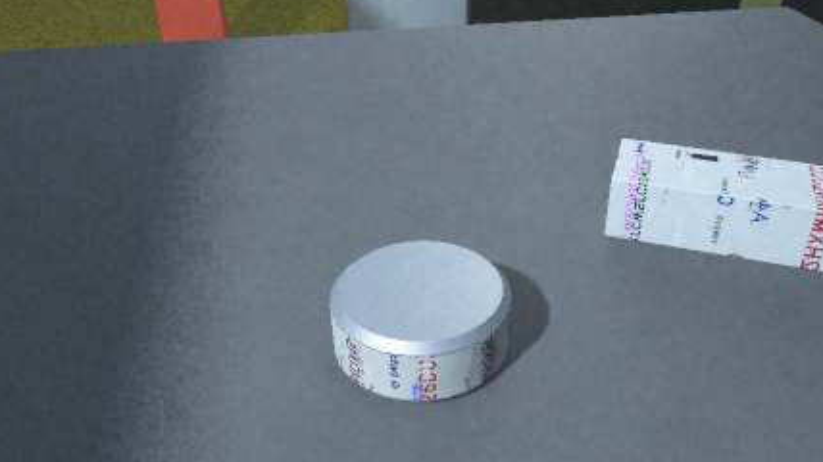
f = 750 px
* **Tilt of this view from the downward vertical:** 57 degrees
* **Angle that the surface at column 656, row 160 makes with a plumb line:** 90 degrees
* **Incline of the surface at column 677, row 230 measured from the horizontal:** 90 degrees
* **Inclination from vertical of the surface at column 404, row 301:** 90 degrees
